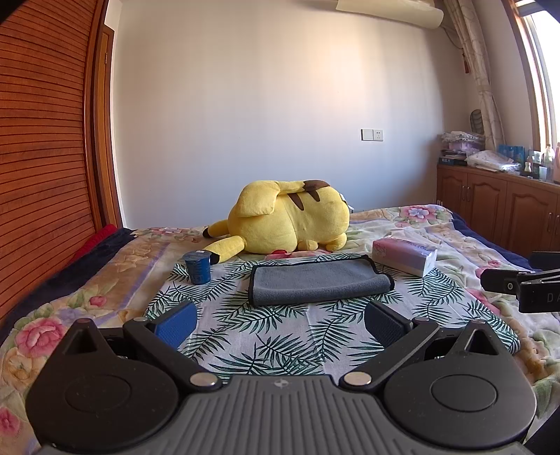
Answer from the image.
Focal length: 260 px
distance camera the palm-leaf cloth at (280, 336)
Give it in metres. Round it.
around 0.38 m
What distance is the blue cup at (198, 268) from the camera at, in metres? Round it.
around 0.55 m
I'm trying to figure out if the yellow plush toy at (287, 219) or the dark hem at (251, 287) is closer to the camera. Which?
the dark hem
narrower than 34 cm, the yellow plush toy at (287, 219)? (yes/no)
yes
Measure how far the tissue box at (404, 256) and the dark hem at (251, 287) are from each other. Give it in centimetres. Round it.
around 35 cm
